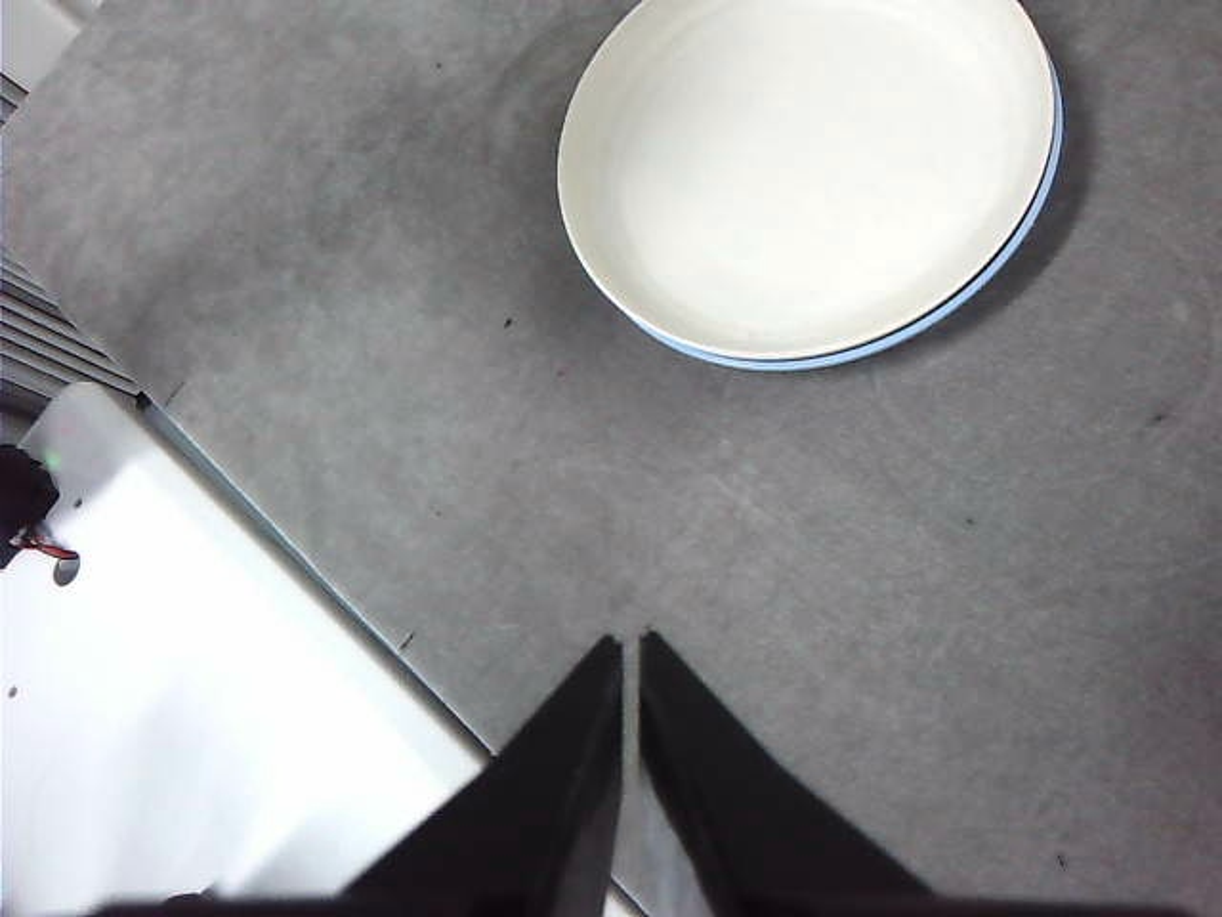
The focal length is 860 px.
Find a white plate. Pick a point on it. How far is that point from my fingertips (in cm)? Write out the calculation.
Where the fingertips would meet: pixel (633, 662), depth ≈ 12.3 cm
White plate: pixel (791, 172), depth ≈ 38.3 cm
Forward = object depth - fingertip depth = 38.3 - 12.3 = 26.0 cm
Right of the fingertips ≈ 7.2 cm
Down from the fingertips ≈ -15.5 cm
Straight-line distance = sqrt(forward^2 + right^2 + down^2) = sqrt(26.0^2 + 7.2^2 + (-15.5)^2) = 31.1 cm
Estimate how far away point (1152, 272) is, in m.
0.322
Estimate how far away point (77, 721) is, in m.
0.439
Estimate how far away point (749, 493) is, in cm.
35.2
